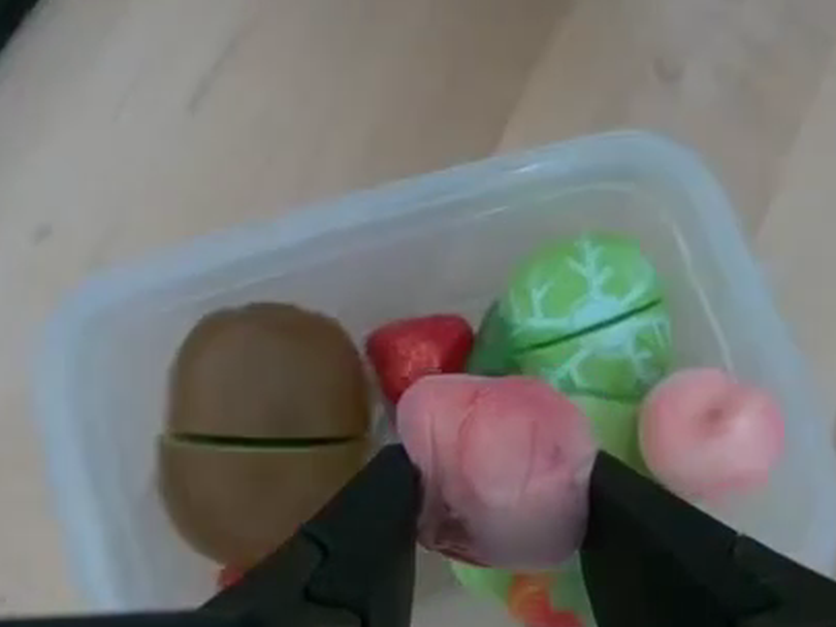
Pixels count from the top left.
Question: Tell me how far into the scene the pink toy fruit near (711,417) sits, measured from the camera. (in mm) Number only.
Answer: 158

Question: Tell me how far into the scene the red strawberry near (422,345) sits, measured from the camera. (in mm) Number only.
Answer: 172

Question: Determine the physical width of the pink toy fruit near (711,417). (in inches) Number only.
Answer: 1.3

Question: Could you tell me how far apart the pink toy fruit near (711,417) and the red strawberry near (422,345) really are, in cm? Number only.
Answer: 7.3

